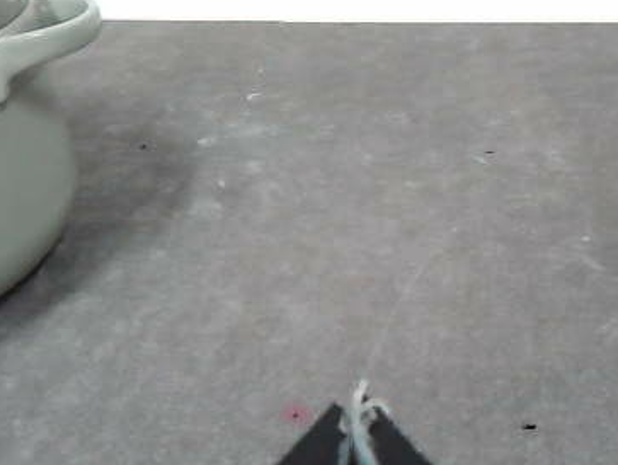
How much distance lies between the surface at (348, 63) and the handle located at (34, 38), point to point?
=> approx. 35.7 cm
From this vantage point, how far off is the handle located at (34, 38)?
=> approx. 30.9 cm
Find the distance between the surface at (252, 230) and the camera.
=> approx. 41.0 cm
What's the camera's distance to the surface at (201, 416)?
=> approx. 29.3 cm
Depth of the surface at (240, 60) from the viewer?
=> approx. 64.9 cm
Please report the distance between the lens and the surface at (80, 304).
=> approx. 35.9 cm
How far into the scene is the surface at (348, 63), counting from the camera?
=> approx. 63.2 cm
